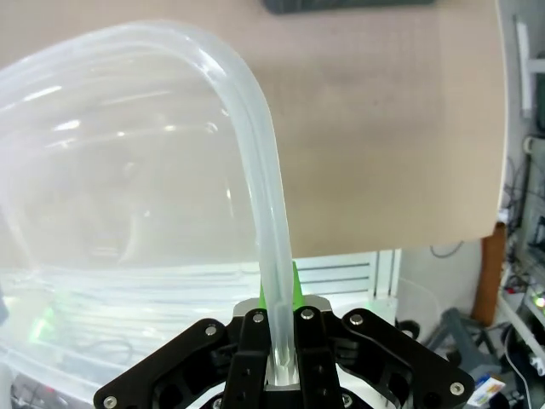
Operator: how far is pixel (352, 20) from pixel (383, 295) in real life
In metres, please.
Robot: About 0.482 metres.
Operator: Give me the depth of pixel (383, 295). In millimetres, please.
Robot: About 564 millimetres.
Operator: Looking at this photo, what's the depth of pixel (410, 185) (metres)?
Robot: About 0.342 metres.
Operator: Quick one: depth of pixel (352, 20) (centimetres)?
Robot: About 27.7 centimetres.
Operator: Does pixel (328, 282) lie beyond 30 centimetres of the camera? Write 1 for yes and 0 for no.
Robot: 1
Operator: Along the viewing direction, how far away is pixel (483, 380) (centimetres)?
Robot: About 109.0 centimetres.
